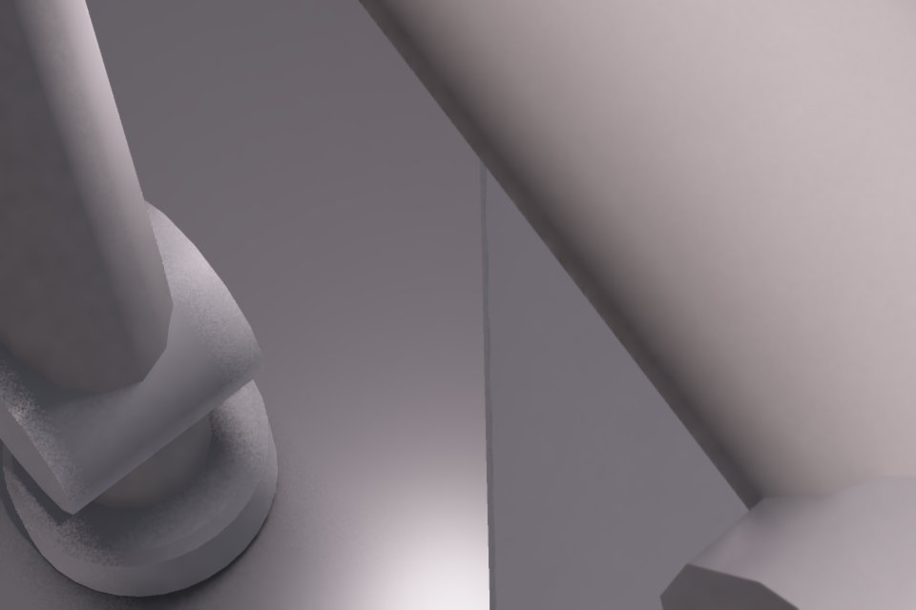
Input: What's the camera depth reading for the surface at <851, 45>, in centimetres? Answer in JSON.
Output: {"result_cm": 23.4}
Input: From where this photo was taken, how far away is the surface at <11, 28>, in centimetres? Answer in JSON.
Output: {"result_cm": 54.1}
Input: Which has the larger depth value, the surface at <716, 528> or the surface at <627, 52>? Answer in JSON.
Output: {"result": "surface at <716, 528>"}
